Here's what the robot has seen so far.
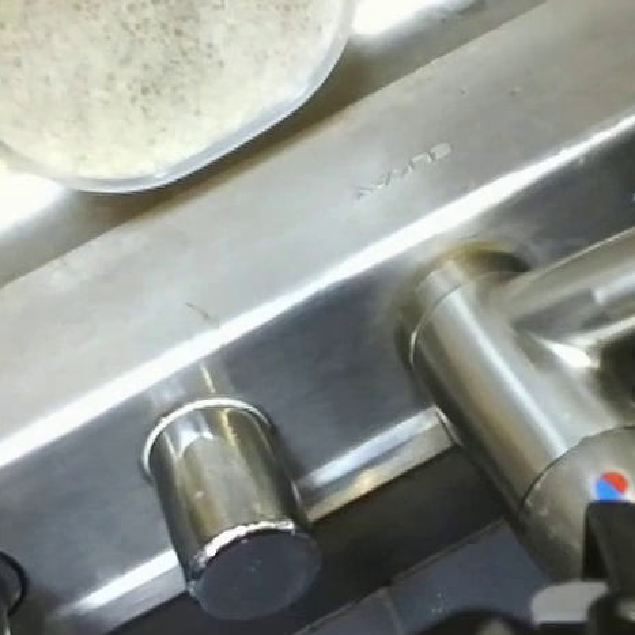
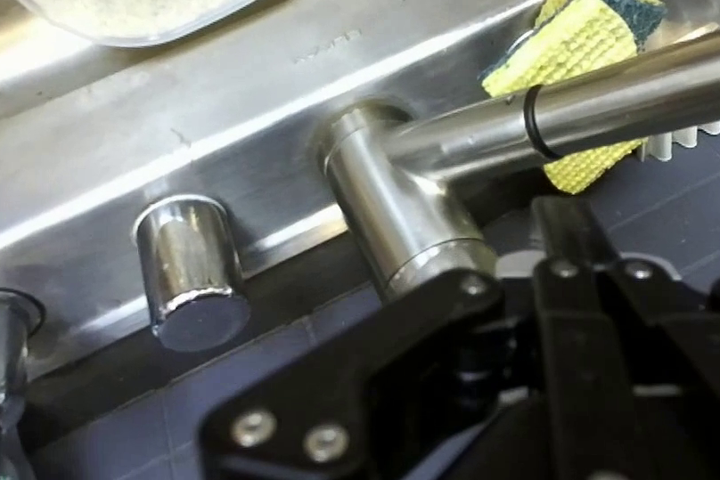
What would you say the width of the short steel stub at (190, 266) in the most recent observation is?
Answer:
0.04m
